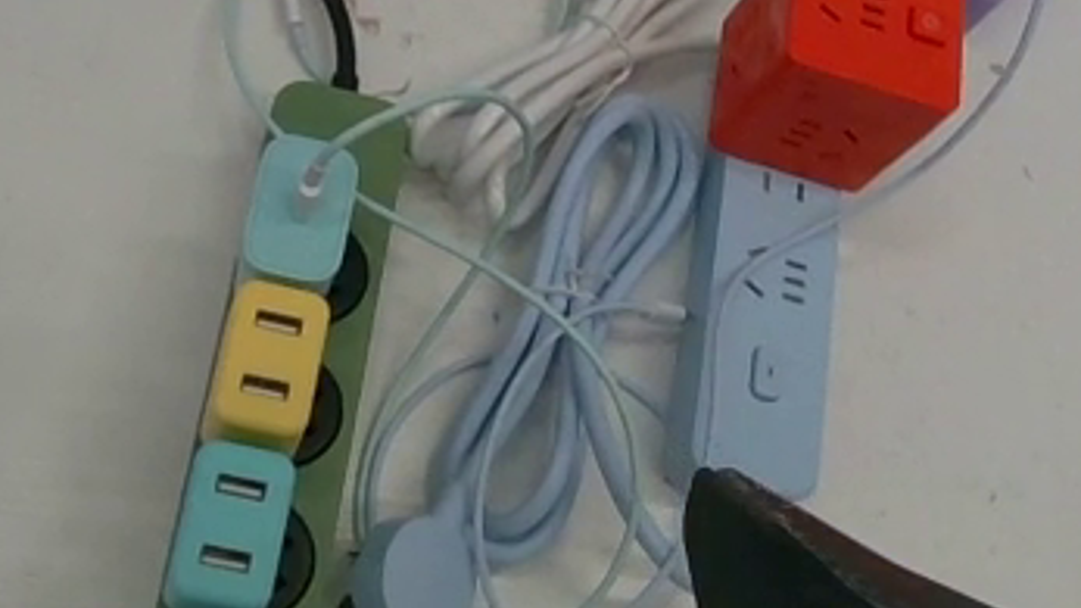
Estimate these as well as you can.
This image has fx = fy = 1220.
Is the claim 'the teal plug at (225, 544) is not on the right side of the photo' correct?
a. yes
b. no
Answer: a
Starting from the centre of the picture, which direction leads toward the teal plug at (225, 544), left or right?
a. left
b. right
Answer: a
